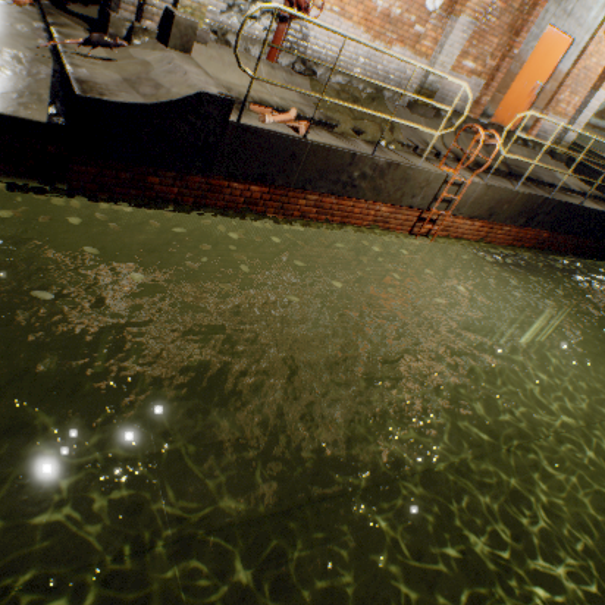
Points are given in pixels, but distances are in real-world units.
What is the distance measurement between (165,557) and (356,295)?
5211mm

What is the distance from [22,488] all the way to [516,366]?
12.3 m

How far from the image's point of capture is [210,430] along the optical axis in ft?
25.8

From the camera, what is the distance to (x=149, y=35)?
243 inches

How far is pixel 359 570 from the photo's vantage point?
7.73 meters

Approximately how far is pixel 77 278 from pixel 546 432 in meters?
11.8

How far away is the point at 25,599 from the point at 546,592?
8.45 meters

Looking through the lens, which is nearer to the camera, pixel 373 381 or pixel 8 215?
pixel 8 215

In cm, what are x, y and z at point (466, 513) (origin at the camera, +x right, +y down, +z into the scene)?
(308, 399, 956)

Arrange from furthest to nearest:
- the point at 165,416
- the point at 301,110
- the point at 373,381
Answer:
the point at 373,381 > the point at 165,416 > the point at 301,110

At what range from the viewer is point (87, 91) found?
4.52 m

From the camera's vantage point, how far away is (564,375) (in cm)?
1494

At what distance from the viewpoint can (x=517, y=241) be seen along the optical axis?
10.4 m

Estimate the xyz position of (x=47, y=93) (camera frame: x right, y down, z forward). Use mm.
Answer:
(-2838, -2328, 4872)

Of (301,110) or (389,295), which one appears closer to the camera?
(301,110)

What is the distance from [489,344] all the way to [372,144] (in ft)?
26.1

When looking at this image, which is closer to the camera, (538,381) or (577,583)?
(577,583)

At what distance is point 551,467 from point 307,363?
266 inches

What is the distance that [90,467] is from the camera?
21.6 ft

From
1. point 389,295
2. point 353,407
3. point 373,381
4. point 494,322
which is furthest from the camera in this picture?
point 494,322

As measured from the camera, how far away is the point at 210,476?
24.5 feet

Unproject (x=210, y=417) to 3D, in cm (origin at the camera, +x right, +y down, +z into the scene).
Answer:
(-158, 193, 799)

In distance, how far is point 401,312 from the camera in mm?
10109
